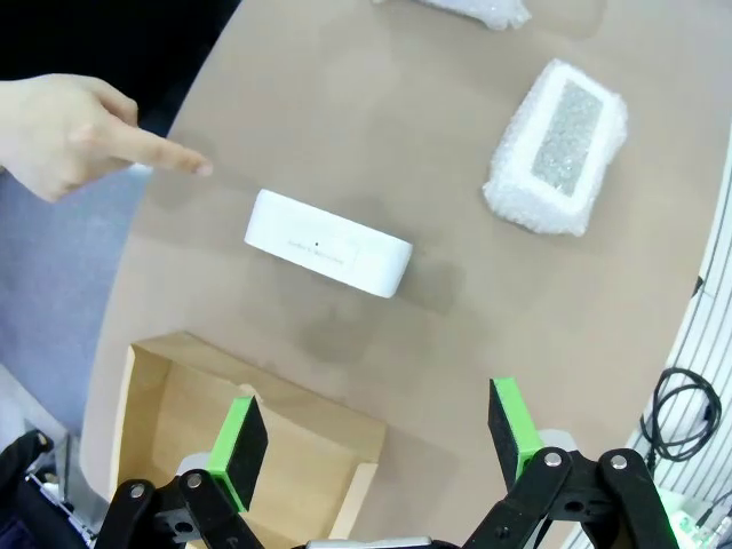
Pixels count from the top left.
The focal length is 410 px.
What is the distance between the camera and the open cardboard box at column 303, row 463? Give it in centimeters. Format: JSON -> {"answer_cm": 40.1}
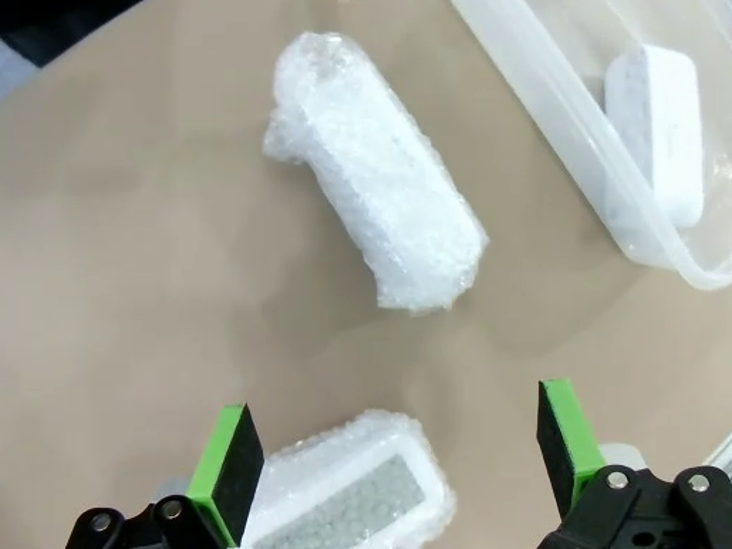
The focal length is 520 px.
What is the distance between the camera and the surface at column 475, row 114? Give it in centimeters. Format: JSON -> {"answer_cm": 36.9}
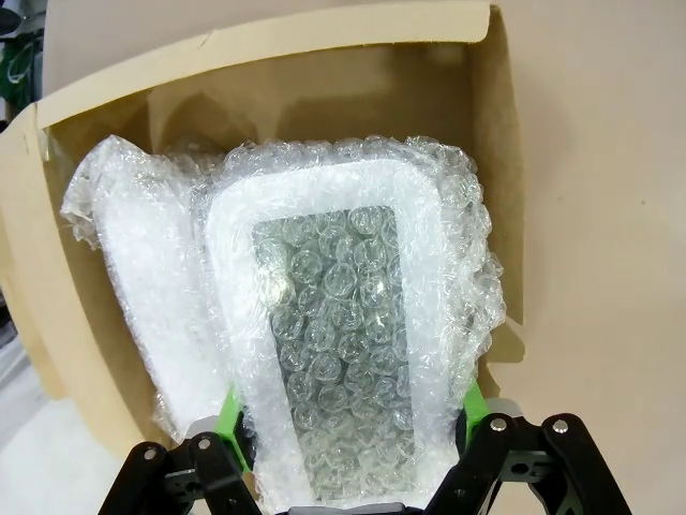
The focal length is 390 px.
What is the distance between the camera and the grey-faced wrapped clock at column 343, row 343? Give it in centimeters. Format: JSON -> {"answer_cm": 10.8}
